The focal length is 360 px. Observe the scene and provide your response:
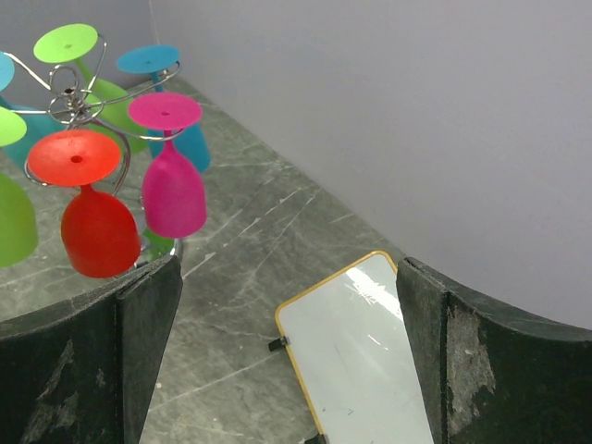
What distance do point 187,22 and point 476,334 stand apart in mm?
900

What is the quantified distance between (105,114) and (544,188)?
0.59 m

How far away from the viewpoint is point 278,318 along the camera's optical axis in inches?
23.32

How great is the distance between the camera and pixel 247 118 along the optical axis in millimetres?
853

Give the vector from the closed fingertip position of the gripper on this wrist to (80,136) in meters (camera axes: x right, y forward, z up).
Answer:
(-0.213, 0.201, 0.097)

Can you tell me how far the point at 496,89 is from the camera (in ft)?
1.46

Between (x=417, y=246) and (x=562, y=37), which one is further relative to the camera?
(x=417, y=246)

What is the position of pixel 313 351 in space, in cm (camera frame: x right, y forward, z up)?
(1.5, 55.2, -20.2)

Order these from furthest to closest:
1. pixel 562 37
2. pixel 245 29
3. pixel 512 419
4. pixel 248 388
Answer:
pixel 245 29 > pixel 248 388 > pixel 562 37 > pixel 512 419

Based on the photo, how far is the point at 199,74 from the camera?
2.906ft

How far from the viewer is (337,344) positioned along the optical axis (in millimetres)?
542

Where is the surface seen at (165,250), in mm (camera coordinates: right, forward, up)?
(-245, 644, -55)

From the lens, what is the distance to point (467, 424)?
9.0 cm

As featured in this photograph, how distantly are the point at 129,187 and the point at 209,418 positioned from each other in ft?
1.52

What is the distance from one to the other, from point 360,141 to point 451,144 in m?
0.17

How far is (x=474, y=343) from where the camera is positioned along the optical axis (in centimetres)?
8.7

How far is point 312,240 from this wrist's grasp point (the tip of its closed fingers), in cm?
57.4

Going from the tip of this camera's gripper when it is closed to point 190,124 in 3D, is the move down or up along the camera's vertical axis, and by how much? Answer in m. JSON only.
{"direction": "up", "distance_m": 0.117}

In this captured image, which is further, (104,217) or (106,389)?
(104,217)

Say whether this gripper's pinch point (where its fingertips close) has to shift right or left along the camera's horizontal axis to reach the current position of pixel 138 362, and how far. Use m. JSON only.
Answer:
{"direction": "left", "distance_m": 0.046}

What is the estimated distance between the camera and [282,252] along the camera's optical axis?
69.9 centimetres

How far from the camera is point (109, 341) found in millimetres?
91

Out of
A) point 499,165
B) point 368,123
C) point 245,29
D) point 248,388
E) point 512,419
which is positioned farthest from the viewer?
point 245,29

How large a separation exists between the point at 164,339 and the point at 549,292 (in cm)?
60.3

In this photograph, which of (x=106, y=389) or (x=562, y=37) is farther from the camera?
(x=562, y=37)

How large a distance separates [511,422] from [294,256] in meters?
0.62

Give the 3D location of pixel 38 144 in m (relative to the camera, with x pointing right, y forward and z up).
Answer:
(-0.244, 0.332, 0.069)
